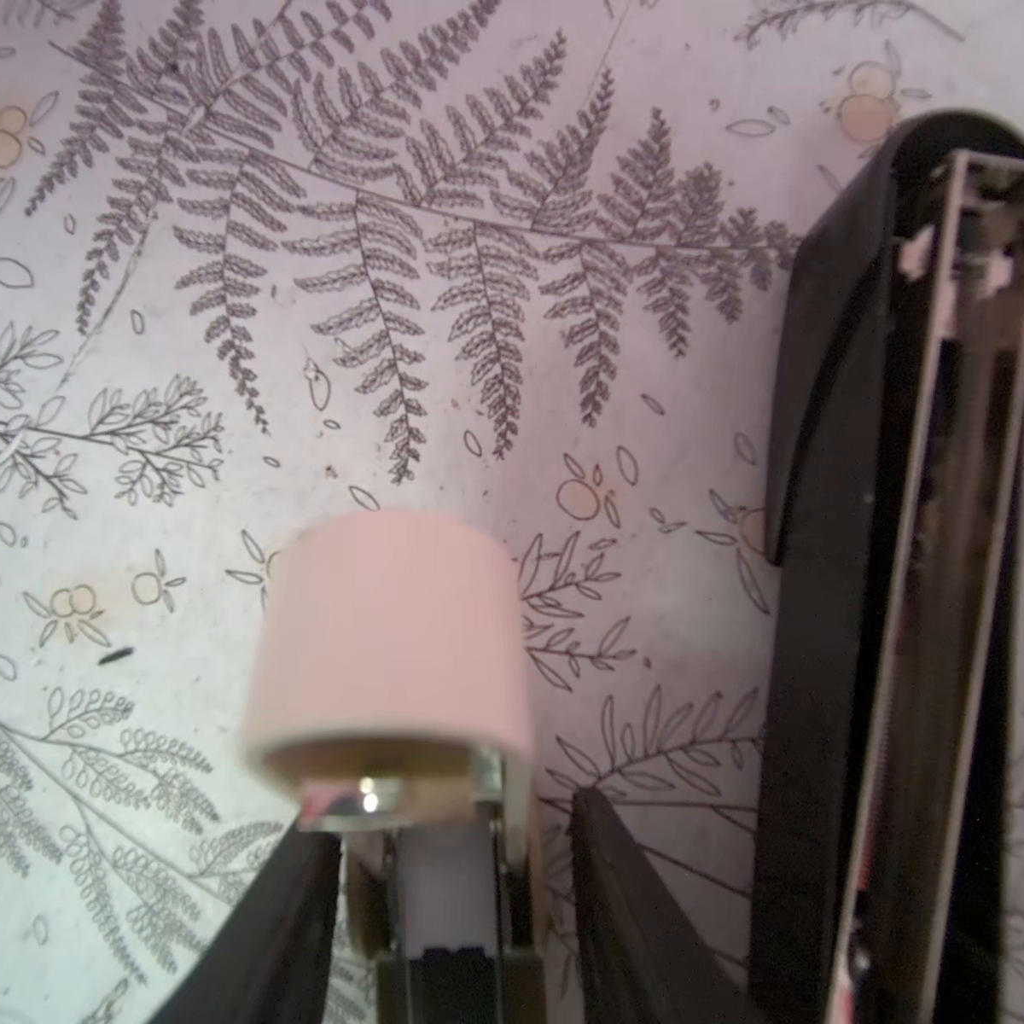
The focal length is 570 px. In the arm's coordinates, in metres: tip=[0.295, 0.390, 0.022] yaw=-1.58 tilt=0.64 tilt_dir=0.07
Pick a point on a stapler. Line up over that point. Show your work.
Stapler: pixel (906, 314)
Where the gripper would land: (449, 825)
Gap right in the picture ≈ 0.067 m
Gap up in the picture ≈ 0.072 m
Picture right, in the arm's axes = (cos(yaw), sin(yaw)) = (cos(-1.58), sin(-1.58)) = (-0.009, -1.000)
Picture up, in the arm's axes = (-sin(yaw), cos(yaw)) = (1.000, -0.009)
Move = gap right * picture right + gap up * picture up = 0.067 * (-0.009, -1.000) + 0.072 * (1.000, -0.009) = (0.071, -0.068) m
New position = tip + move = (0.295, 0.390) + (0.071, -0.068) = (0.366, 0.322) m
Distance to move = sqrt(0.071^2 + (-0.068)^2) = 0.098 m
Already lined up (within 0.02 m)? 0.098 >= 0.02, so no
